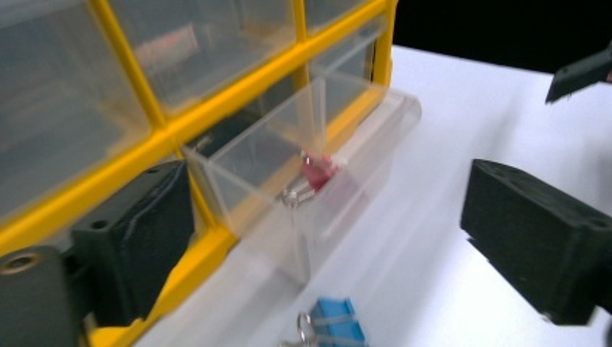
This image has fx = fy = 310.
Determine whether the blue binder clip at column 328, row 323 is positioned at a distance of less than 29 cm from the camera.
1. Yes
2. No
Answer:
1.
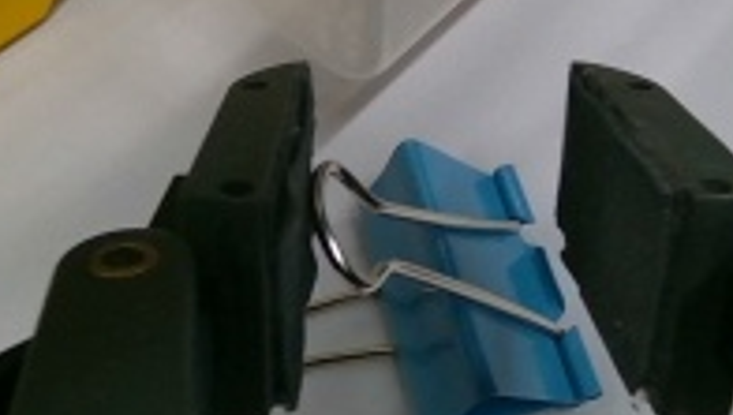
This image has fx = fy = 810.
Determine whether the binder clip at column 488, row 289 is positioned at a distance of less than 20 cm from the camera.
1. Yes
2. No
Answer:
1.
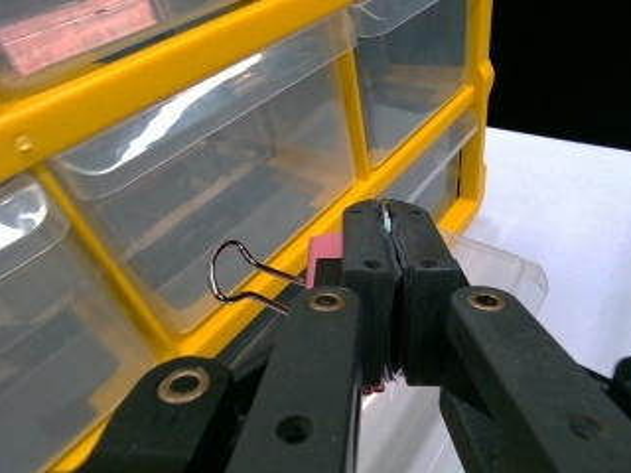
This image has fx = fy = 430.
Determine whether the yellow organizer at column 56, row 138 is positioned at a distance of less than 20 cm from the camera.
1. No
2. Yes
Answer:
2.
